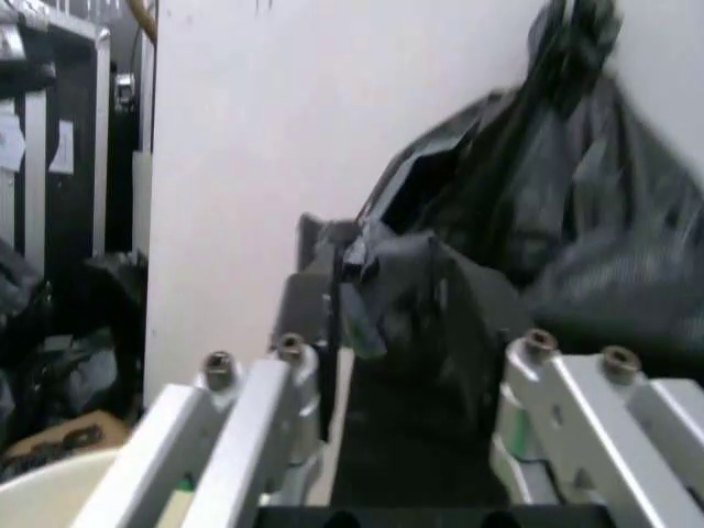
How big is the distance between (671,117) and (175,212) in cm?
75.6

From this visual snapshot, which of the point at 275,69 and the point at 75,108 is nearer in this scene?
the point at 275,69

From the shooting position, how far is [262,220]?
23.16 inches

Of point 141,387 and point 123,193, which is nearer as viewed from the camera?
point 141,387

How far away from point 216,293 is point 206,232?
0.290 ft

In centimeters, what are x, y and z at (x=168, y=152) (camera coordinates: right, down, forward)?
(-36.8, -18.0, 73.0)

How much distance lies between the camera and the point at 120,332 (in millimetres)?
833

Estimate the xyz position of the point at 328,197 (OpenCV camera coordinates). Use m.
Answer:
(-0.028, -0.077, 0.515)

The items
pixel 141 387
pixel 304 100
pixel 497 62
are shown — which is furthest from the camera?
pixel 141 387

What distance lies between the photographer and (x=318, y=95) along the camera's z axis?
0.520 m

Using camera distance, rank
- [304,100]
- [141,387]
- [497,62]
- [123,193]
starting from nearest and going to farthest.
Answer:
[497,62]
[304,100]
[141,387]
[123,193]

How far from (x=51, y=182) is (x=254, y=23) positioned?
2.562 ft

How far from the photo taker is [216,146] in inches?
25.54

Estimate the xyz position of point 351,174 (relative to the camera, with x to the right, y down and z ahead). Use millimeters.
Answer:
(5, -98, 493)

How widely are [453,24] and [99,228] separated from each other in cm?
111.3

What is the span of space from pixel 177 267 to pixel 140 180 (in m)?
0.523

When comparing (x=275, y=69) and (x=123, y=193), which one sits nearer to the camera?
(x=275, y=69)

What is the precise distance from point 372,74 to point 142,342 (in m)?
0.717

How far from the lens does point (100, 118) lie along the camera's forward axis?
103.7 cm

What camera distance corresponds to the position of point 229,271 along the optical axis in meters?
0.637

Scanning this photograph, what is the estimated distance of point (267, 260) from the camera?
58.4cm

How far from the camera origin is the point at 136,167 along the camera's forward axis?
1.115 meters

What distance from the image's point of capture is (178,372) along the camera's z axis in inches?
28.71
